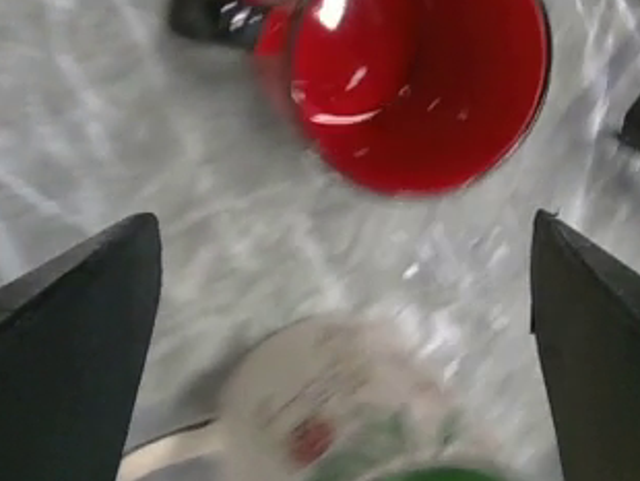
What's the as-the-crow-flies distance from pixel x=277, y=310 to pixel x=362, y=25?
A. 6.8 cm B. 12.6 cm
B.

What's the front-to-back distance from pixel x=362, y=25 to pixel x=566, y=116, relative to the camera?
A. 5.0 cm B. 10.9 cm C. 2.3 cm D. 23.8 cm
A.

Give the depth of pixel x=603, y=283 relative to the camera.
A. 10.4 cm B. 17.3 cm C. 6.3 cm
A.

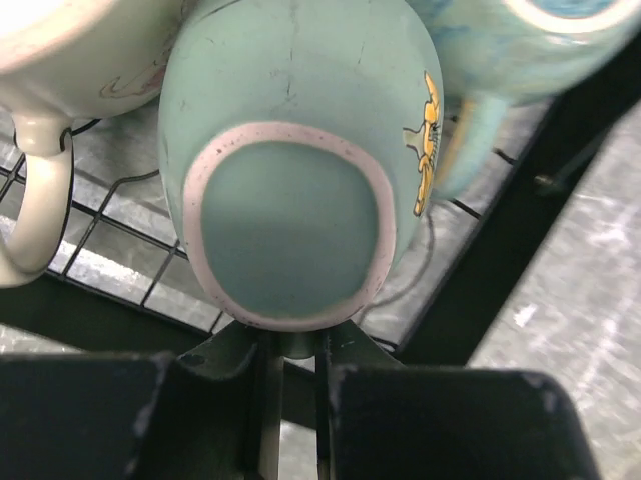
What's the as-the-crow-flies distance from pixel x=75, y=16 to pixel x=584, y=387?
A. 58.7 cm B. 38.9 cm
B.

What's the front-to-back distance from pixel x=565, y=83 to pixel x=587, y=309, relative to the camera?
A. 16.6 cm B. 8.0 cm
A.

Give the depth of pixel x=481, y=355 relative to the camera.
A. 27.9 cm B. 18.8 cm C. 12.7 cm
A.

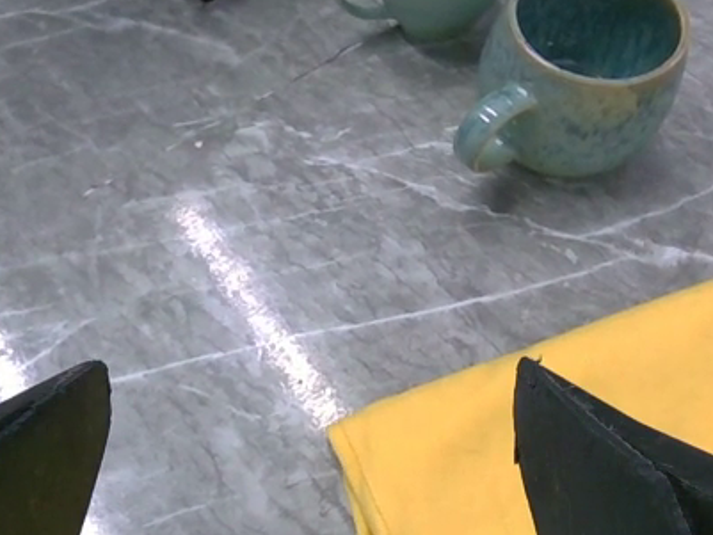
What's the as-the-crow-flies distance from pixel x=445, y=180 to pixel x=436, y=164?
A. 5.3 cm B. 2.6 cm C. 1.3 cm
C.

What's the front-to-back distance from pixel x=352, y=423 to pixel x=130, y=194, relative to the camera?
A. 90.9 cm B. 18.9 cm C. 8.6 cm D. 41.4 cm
C.

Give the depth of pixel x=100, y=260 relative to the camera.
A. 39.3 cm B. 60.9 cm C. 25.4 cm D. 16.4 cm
A.

